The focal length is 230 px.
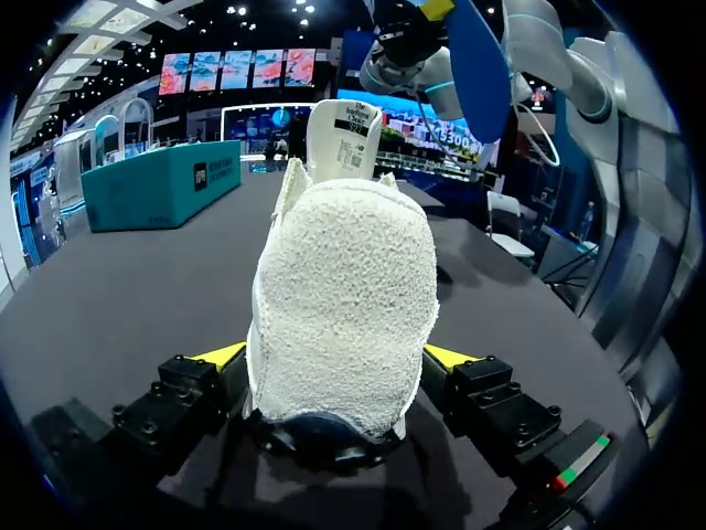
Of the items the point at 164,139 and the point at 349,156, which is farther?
the point at 164,139

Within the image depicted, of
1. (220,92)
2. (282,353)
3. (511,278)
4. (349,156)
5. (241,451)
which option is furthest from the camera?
(220,92)

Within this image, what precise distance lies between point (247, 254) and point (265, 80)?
5145 millimetres

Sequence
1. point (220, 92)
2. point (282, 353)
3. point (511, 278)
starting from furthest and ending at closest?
point (220, 92) → point (511, 278) → point (282, 353)

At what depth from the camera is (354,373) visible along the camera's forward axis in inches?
1.83

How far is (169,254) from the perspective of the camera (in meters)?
0.251

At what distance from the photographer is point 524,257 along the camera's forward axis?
4.477 ft

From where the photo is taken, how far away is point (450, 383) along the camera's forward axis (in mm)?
74

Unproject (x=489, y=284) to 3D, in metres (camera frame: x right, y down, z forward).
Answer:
(0.188, 0.026, 0.263)

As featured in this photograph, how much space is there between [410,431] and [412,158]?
8.398ft

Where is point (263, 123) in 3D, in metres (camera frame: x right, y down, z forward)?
(-1.669, -2.868, 3.914)

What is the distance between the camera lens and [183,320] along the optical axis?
162 mm

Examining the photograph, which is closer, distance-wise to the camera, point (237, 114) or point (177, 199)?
point (177, 199)

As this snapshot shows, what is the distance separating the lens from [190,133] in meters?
3.647

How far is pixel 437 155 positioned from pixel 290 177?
8.657 feet

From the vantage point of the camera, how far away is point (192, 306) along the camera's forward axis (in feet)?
0.589

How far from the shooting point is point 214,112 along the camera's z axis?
11.658ft

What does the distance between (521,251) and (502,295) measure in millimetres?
1582

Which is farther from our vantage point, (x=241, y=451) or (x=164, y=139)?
(x=164, y=139)

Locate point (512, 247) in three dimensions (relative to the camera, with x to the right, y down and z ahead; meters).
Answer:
(1.230, -0.121, 1.398)

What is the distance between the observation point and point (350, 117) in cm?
15.9

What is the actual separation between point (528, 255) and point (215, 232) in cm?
186.8

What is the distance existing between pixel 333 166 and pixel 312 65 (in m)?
5.220
